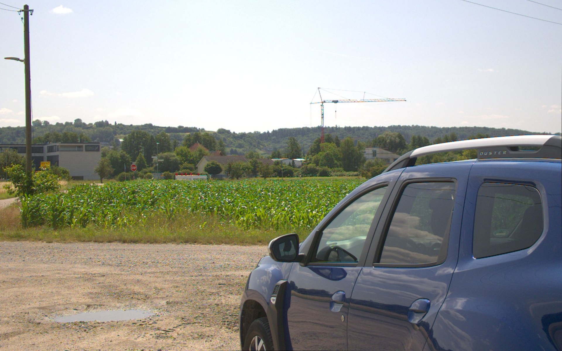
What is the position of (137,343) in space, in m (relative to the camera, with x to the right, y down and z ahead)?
(-1.32, 1.59, 9.32)

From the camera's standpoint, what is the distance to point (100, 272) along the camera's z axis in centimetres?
1551

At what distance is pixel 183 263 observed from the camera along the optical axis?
55.2 ft

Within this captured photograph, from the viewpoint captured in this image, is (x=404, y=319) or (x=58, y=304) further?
(x=58, y=304)

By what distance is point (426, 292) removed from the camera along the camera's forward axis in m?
4.15

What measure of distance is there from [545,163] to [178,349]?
5575 mm

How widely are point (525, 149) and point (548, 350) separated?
0.99m

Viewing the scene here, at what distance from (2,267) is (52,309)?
5232mm

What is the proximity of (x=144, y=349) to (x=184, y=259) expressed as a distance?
27.5 feet

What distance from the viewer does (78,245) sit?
20.4 meters

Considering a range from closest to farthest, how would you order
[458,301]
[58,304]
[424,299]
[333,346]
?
[458,301] < [424,299] < [333,346] < [58,304]

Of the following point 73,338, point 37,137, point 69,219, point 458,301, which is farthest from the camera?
point 37,137

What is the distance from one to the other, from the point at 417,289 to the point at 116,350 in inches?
202

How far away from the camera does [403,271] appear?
477cm

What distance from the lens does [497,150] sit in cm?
421

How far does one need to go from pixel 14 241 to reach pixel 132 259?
557 cm

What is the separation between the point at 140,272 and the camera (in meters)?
15.4

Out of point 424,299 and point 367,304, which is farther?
point 367,304

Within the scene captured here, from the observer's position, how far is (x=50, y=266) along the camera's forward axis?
652 inches

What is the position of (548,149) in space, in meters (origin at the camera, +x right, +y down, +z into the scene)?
(1.04, -0.09, 3.88)

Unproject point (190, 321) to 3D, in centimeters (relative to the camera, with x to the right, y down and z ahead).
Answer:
(-92, 154, 1045)

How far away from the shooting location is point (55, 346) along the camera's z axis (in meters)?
9.05

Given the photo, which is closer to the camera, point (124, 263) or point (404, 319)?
point (404, 319)
